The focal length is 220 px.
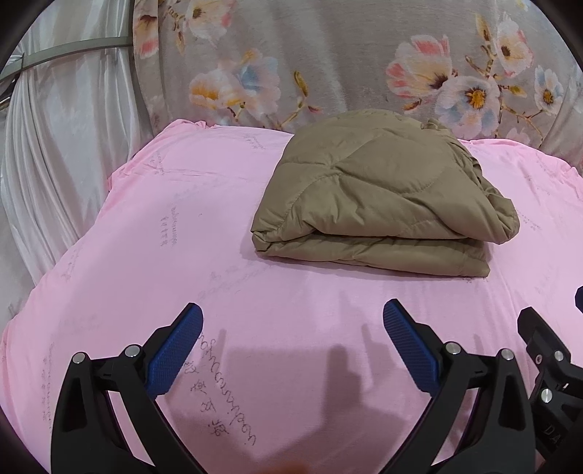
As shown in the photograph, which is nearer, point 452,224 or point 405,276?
point 452,224

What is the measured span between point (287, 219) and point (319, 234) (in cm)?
3.1

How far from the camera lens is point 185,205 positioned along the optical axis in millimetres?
325

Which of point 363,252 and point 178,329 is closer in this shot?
point 178,329

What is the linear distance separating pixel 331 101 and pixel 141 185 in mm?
479

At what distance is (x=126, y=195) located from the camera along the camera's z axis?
14.70 inches

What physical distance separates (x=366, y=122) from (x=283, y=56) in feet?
1.14

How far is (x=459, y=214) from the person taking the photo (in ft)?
0.45

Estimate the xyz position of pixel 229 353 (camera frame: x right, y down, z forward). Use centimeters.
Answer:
(-4.5, 8.5, 14.3)

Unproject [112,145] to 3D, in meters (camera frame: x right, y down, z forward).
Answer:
(-0.460, -0.235, 0.402)

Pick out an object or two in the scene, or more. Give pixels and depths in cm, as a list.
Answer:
- pink sheet (182, 226): 28.5 cm
- floral backdrop (328, 55): 38.5 cm

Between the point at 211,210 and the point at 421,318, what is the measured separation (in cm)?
28.5

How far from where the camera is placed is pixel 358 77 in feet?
1.36

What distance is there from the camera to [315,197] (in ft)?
0.60

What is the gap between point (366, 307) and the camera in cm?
16.3

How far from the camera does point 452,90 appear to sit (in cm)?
35.8

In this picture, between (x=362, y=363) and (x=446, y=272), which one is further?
(x=446, y=272)

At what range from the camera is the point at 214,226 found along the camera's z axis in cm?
27.6
